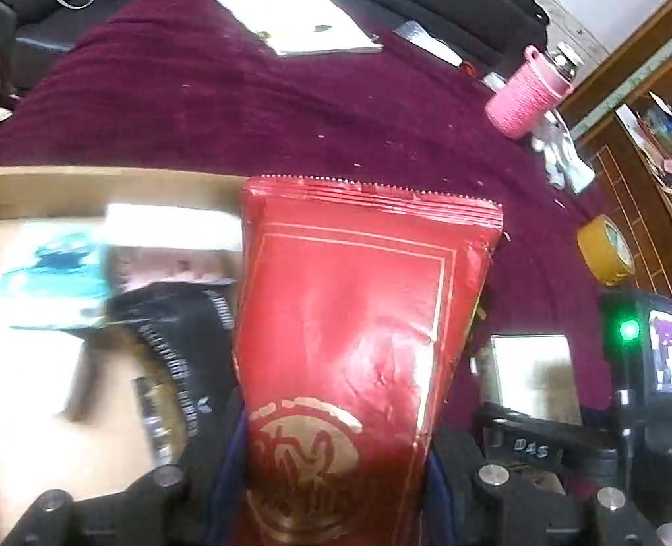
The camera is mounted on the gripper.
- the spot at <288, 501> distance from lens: 9 cm.
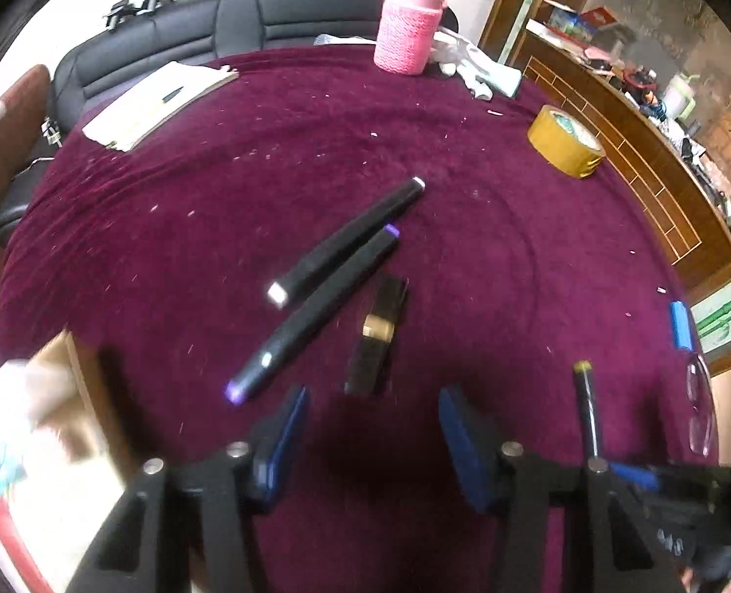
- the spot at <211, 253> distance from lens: 19 cm.
